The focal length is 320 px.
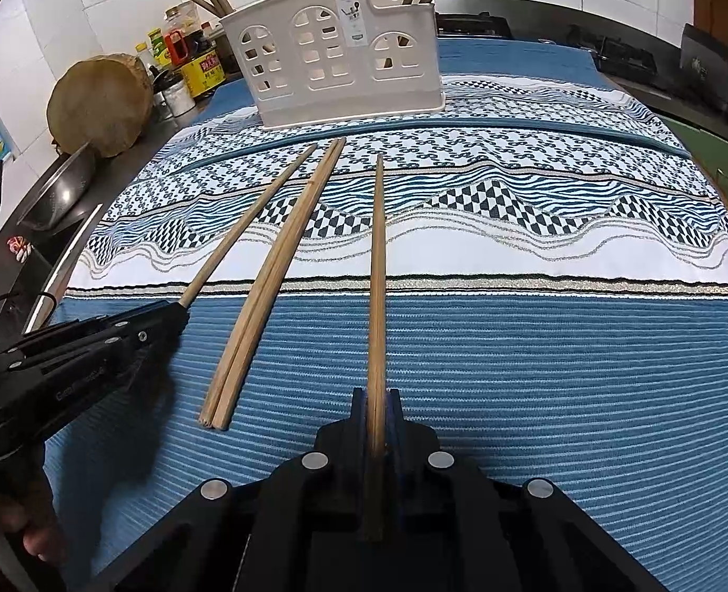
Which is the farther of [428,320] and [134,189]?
[134,189]

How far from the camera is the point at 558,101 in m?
0.252

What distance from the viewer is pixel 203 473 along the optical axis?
4.79 inches

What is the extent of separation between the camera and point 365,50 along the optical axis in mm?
218

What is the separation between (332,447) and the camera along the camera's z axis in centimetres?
8.3

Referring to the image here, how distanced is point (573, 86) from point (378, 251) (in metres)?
0.373

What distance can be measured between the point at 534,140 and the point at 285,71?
0.229m

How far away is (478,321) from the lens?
140 millimetres

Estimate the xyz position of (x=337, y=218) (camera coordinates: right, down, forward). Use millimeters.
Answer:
(-17, -49, 198)

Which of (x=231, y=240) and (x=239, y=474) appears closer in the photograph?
(x=239, y=474)

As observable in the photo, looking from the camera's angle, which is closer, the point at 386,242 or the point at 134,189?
the point at 386,242

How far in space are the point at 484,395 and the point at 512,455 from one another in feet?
0.091

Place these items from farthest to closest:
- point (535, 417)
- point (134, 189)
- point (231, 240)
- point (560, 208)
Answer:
1. point (134, 189)
2. point (231, 240)
3. point (560, 208)
4. point (535, 417)

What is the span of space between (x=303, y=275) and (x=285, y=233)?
0.037 meters

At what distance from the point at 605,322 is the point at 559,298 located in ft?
0.089

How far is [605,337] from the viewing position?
0.120 metres

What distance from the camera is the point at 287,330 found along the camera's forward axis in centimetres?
15.9

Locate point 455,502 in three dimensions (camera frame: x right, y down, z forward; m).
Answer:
(0.020, 0.045, 0.058)

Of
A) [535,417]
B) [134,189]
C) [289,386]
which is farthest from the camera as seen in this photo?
[134,189]

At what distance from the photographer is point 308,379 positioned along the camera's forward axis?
0.141 meters

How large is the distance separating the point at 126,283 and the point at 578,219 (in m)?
0.337

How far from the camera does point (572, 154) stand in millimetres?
199

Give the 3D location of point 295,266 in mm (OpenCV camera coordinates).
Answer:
(-39, -17, 182)
